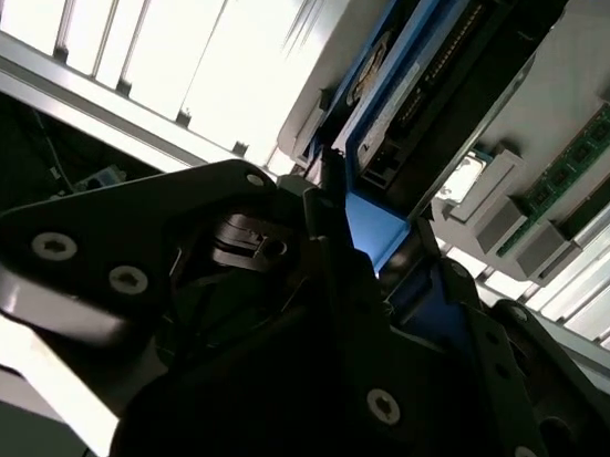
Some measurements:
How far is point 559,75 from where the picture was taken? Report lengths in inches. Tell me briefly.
Around 9.5 inches.

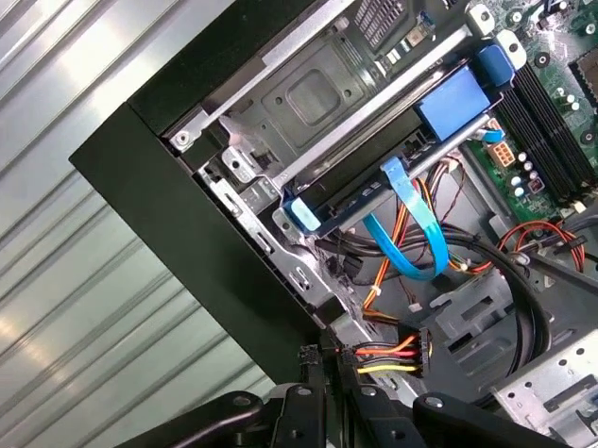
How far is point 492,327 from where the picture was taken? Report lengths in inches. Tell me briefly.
Around 13.3 inches.

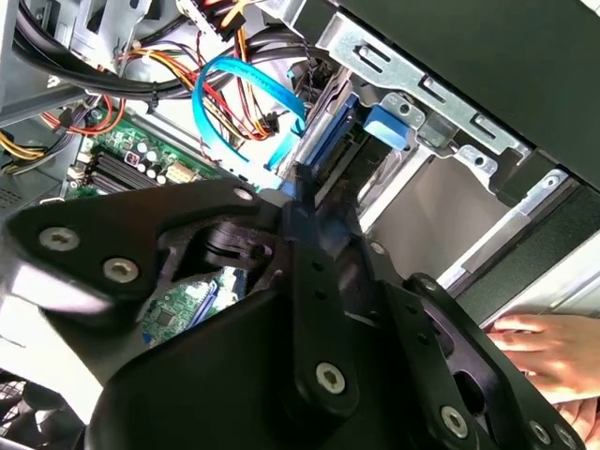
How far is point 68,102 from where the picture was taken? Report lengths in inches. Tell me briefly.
Around 9.8 inches.

